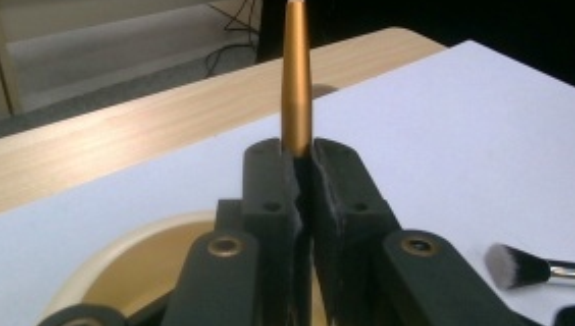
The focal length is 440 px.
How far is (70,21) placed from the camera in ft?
4.289

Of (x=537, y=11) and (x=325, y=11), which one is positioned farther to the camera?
(x=325, y=11)

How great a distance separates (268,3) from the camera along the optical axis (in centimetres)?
133.7

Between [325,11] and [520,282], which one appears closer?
[520,282]

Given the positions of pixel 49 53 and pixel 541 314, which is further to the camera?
pixel 49 53

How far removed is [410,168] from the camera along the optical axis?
0.344 metres

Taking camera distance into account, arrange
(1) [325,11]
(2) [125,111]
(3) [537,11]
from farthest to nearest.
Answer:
(1) [325,11]
(3) [537,11]
(2) [125,111]

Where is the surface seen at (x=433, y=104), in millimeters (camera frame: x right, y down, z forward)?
(137, -55, 428)

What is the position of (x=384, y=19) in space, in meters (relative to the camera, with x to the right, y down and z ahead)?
(0.284, -0.427, 1.321)

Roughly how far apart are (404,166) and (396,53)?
0.834 ft

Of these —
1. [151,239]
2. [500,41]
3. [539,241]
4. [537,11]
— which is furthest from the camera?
[500,41]

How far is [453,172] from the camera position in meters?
0.351

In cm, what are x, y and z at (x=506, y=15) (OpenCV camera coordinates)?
(50.0, -34.0, 103.7)

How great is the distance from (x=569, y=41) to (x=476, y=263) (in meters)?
0.887

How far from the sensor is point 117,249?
0.402ft

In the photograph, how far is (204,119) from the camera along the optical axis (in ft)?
1.258

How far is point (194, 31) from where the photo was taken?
1.898 m

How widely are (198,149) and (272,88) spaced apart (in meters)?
0.148

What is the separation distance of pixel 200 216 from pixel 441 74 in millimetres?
410

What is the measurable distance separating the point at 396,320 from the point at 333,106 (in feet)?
1.097

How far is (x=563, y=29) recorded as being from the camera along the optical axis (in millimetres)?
960

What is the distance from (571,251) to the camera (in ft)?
0.998

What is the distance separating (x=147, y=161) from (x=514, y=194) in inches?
10.58
